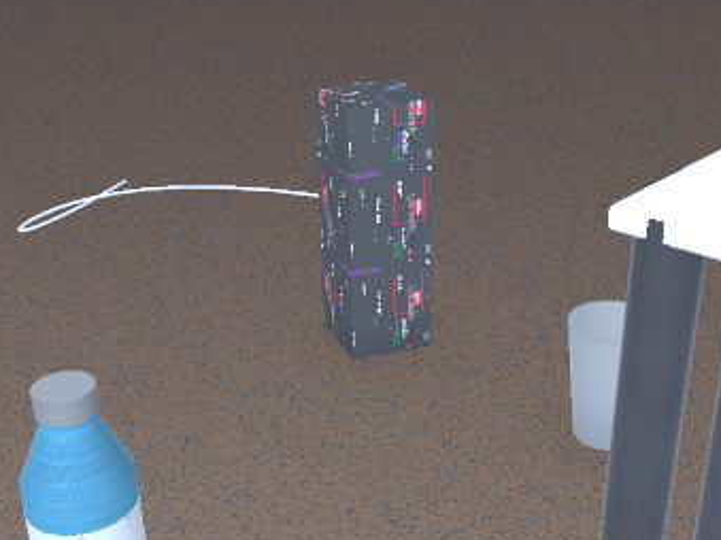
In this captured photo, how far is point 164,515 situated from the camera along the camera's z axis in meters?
0.652

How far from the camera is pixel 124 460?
0.499 metres

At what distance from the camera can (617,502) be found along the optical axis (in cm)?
31.8

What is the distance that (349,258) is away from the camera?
2.611ft

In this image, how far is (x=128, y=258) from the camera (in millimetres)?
1030

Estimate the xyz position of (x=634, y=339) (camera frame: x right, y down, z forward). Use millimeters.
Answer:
(79, 20, 295)

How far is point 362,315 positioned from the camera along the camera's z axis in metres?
0.817

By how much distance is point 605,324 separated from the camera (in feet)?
2.385

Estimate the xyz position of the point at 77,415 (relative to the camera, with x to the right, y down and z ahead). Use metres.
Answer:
(-0.131, 0.068, 0.476)

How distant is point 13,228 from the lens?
1.108 meters

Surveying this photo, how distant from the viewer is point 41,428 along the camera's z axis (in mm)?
484

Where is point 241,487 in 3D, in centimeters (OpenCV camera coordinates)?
(-7.9, 14.5, 67.8)
